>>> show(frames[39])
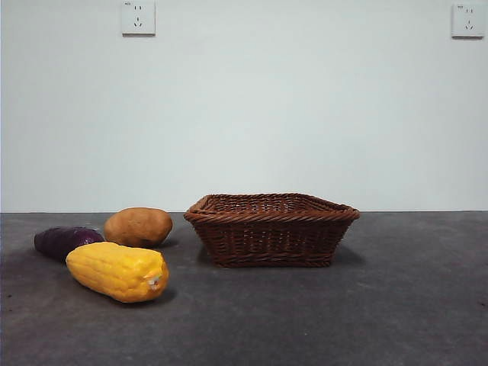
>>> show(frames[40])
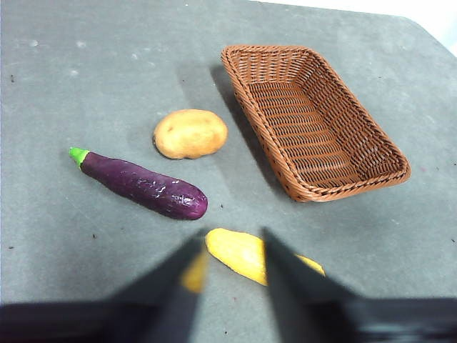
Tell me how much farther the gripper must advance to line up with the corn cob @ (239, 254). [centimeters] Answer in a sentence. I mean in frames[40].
The axial distance from the jaws to the corn cob @ (239, 254) is 16.3 cm.
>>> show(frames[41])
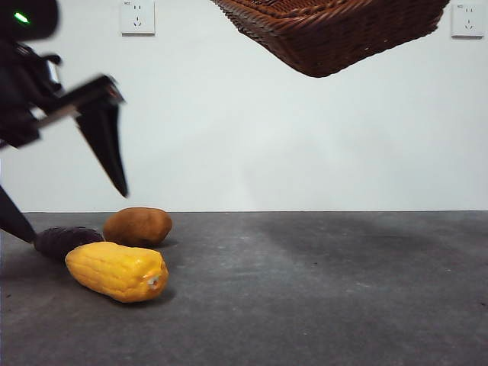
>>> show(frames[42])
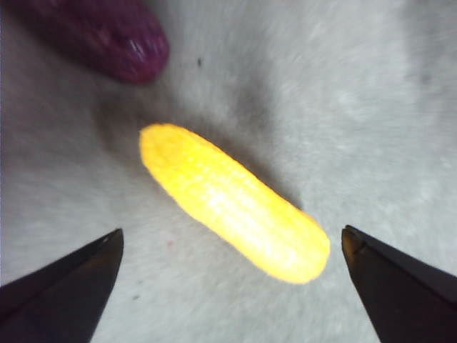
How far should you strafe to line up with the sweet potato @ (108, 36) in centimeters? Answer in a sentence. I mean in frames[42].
Lining my fingers up with the sweet potato @ (108, 36) takes a sideways move of 5.6 cm left.
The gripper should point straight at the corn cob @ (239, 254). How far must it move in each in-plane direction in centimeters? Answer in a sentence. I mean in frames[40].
The sideways and vertical offset from the gripper's axis to the corn cob @ (239, 254) is 0.6 cm right and 12.1 cm down.
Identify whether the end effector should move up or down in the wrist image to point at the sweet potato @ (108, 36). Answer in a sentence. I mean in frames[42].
In the camera picture, the jaws need to travel toward the sweet potato @ (108, 36) by going up.
